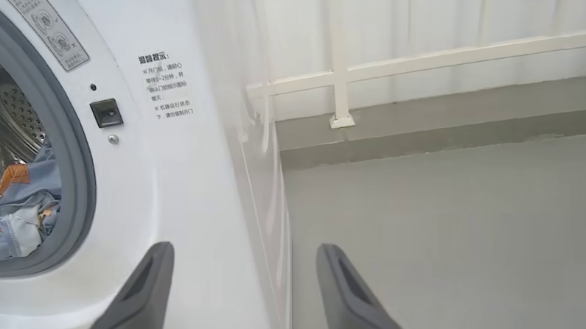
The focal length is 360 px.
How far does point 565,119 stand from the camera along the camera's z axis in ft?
3.124

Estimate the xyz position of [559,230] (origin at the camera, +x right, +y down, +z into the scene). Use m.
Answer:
(0.460, 0.116, 0.686)

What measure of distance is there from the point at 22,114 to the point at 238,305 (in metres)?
0.536

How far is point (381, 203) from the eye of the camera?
81.2 cm

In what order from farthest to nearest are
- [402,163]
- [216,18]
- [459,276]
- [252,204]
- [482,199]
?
[402,163], [482,199], [459,276], [252,204], [216,18]

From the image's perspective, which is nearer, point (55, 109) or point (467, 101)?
point (55, 109)

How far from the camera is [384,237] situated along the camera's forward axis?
72.1 cm

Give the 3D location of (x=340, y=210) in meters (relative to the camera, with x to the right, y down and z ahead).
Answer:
(0.104, 0.103, 0.810)

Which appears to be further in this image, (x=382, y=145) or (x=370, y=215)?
(x=382, y=145)

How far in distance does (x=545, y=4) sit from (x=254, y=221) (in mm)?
1001

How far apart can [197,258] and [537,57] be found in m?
1.105

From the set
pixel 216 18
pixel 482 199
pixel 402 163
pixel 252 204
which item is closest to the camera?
pixel 216 18

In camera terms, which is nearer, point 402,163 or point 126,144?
point 126,144

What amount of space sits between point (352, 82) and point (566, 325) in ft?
2.406

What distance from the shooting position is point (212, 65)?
24.5 cm

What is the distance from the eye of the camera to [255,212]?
1.060ft

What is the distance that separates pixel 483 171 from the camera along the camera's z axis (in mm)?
864

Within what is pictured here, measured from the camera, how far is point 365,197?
837mm

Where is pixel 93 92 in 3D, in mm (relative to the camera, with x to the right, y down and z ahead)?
(-150, -56, 262)

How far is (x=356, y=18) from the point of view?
3.126ft

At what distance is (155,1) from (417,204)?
692 mm

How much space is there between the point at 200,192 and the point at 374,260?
47.3 cm

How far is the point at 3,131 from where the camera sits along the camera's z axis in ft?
1.918
